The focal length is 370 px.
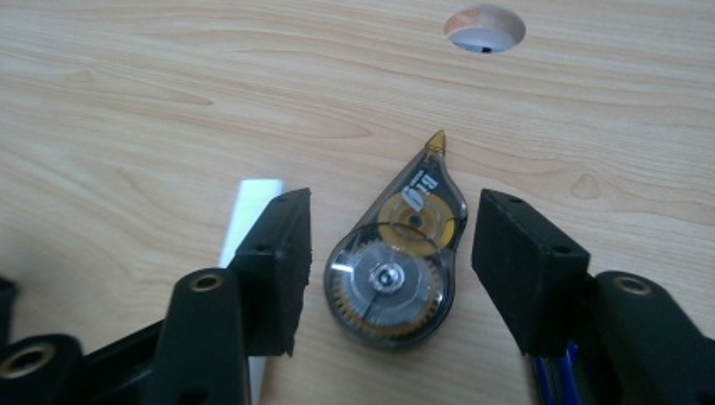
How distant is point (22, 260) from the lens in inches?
6.73

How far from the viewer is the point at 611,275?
0.07m

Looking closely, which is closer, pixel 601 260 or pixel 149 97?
pixel 601 260

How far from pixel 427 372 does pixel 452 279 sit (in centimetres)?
3.5

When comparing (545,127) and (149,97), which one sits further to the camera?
(149,97)

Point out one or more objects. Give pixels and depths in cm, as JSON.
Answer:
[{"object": "pale wooden table", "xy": [127, 102], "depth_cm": 22.3}]

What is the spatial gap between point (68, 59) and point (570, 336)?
326mm

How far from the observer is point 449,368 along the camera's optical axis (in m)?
0.13

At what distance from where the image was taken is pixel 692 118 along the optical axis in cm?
18.0

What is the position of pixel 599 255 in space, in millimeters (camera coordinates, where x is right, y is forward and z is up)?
(99, 149, -22)

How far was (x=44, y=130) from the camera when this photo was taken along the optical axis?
0.22 metres

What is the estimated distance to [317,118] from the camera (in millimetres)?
202

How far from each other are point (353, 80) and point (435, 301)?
139mm

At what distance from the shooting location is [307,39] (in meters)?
0.24

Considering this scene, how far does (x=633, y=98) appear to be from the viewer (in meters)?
0.19

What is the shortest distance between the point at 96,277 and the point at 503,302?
0.17m

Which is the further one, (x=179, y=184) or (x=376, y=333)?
(x=179, y=184)

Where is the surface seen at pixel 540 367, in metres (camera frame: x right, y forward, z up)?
(0.064, 0.126, -0.057)
